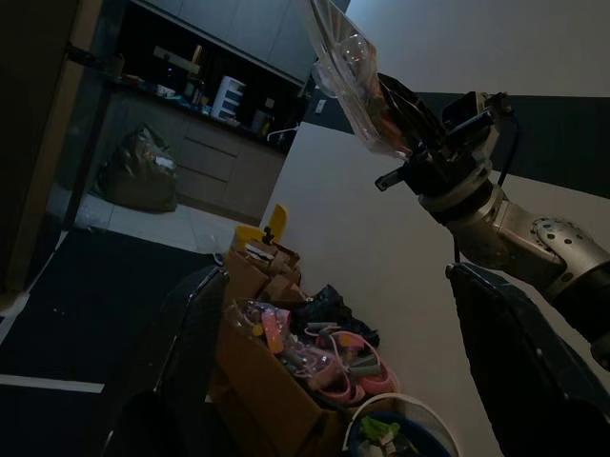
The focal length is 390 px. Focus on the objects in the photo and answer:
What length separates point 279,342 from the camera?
98.6 centimetres

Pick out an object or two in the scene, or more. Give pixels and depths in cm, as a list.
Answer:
- round white-rimmed container [411,432]: 92.3 cm

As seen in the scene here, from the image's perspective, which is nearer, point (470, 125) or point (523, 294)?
point (523, 294)

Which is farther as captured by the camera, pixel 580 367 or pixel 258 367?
pixel 258 367

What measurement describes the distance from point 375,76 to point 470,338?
24.3 centimetres

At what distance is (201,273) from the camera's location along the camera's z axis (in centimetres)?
9.7

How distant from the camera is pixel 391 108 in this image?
30.7 centimetres

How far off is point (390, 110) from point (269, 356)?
78.4cm

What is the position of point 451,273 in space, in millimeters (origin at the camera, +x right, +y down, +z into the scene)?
(40, 14, 107)

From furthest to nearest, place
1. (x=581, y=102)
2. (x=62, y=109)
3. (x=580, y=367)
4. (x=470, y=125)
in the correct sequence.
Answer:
(x=62, y=109) → (x=581, y=102) → (x=470, y=125) → (x=580, y=367)

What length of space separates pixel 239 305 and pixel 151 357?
3.434 ft

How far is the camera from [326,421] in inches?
34.62

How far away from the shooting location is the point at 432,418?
0.946m

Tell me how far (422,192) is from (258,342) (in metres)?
0.754

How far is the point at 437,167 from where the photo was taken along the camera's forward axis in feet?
1.026

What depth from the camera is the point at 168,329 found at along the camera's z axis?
0.076 metres

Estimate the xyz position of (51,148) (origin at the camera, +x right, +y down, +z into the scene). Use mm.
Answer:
(-786, -236, 1171)

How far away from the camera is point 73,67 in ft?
3.700
